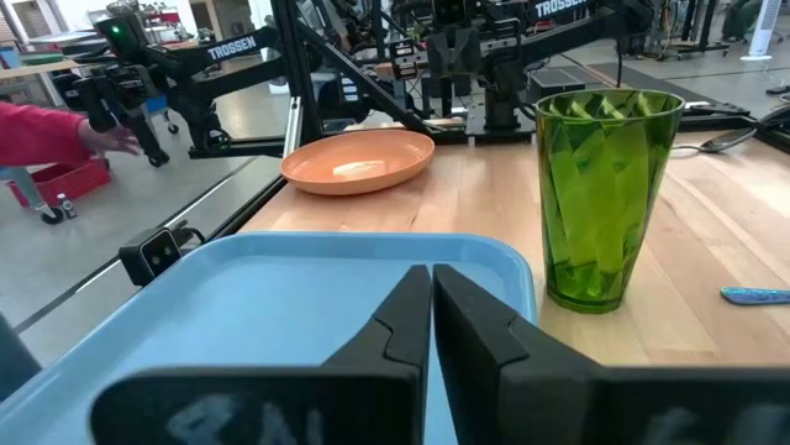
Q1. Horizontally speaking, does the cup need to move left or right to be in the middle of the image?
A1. Left

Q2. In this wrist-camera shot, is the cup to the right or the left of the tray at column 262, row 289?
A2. Right

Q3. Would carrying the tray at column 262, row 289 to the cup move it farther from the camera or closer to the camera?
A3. Closer

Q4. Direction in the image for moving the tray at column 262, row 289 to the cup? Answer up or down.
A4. Up

